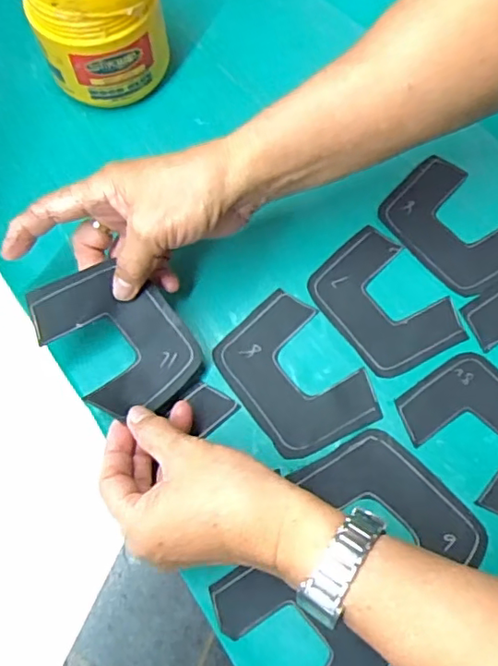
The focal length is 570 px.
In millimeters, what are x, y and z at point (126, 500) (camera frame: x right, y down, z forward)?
(-65, 89, 303)

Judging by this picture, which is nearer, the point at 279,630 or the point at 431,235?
the point at 279,630

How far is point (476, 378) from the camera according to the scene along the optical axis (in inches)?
14.97

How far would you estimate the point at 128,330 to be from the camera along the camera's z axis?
1.205 ft

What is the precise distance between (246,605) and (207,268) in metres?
0.22

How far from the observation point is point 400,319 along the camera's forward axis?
39.6 centimetres

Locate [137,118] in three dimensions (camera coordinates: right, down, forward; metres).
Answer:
(-0.089, -0.171, 0.458)

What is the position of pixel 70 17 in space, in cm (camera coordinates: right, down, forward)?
(-11.9, -21.0, 38.3)

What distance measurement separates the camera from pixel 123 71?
16.78 inches

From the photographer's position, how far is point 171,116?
17.92 inches

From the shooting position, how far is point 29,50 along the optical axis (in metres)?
0.48

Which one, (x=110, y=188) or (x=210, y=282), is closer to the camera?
(x=110, y=188)

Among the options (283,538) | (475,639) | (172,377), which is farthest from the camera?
(172,377)

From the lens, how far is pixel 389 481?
355 mm

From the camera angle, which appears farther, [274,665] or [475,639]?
[274,665]

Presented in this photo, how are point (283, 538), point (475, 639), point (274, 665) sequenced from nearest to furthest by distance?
point (475, 639), point (283, 538), point (274, 665)

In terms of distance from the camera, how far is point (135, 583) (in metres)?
0.34

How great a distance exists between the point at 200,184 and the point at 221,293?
0.329ft

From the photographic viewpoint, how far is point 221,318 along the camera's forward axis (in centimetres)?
39.5

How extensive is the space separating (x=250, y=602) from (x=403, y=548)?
0.378ft

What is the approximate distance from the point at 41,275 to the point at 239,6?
29.0 cm

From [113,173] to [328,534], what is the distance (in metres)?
0.23

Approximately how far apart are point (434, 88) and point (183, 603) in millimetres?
322
